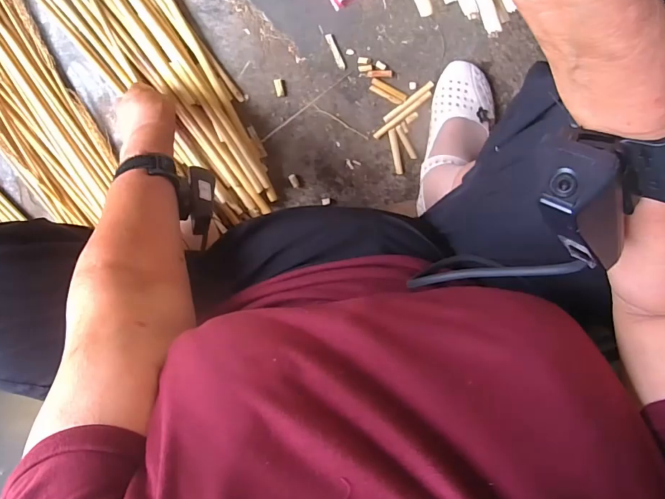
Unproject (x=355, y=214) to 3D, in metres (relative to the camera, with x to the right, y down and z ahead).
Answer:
(0.020, -0.030, 0.379)

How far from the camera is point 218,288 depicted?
356 mm

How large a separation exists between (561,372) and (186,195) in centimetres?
36.0

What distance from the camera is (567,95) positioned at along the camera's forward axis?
0.503 ft

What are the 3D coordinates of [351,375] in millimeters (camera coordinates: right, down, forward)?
(10, 55, 191)

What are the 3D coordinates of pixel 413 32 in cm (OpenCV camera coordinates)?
(12.8, -30.0, 56.1)

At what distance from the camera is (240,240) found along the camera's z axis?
15.13 inches

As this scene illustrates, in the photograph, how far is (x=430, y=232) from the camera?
0.39 m

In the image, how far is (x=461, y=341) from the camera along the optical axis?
0.21 m

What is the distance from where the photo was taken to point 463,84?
1.837ft

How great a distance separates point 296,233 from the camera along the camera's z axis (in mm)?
374

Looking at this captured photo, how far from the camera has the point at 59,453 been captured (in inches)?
6.07

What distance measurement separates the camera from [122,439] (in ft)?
0.56
